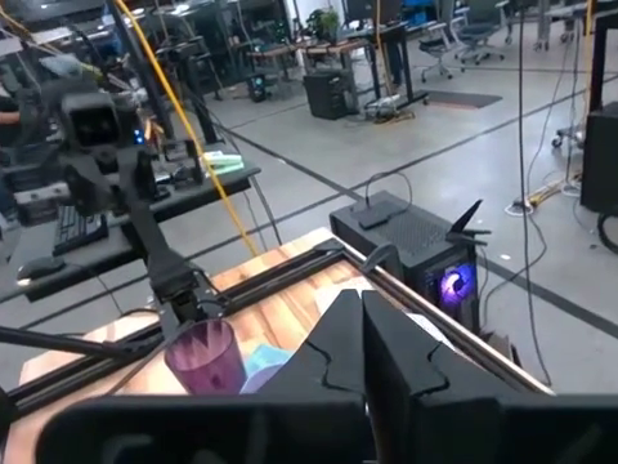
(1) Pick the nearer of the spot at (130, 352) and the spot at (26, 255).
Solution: the spot at (130, 352)
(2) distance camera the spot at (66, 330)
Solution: 2.69 meters
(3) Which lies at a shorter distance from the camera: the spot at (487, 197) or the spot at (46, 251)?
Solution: the spot at (46, 251)
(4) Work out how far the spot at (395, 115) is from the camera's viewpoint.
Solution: 4.92 meters
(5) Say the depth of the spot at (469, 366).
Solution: 0.07 meters
